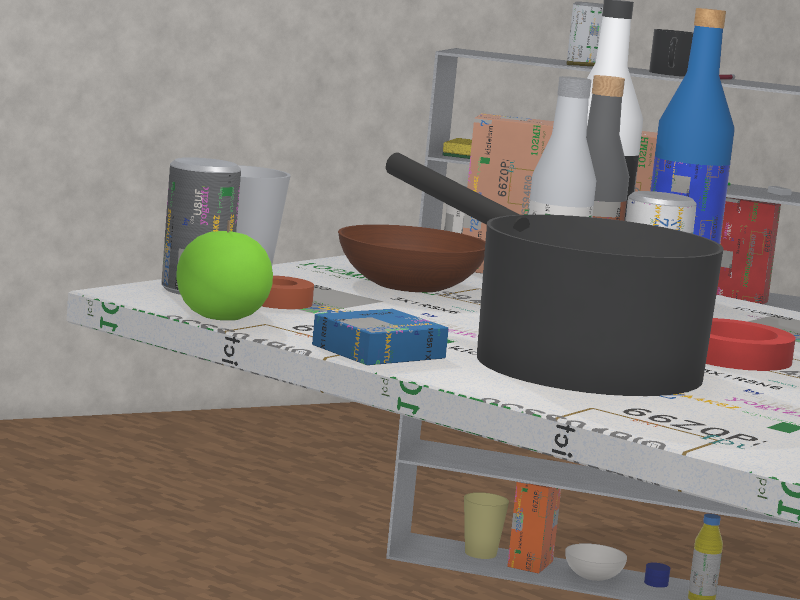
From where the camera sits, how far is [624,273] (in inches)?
60.81

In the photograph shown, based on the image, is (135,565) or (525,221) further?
(135,565)

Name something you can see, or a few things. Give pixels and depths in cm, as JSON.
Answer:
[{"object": "bowl", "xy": [411, 263], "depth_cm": 187.8}]

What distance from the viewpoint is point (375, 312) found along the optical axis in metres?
1.667

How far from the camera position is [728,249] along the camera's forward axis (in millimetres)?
3422

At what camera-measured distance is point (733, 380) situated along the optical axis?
1.664m

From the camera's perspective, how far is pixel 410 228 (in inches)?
79.46

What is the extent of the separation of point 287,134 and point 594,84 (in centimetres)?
273.7

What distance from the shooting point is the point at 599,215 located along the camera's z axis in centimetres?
185.1

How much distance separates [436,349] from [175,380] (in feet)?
9.704

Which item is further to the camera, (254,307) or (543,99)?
(543,99)

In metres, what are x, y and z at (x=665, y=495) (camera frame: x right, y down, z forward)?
(0.484, 0.356, 3.536)

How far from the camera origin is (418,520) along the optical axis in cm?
389.4

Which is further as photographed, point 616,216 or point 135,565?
point 135,565

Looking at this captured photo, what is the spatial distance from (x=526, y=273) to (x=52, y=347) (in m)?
2.926

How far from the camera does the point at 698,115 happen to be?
191.9cm

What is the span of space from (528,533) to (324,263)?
66.31 inches

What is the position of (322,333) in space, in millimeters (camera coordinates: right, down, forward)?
(-65, 28, 1631)
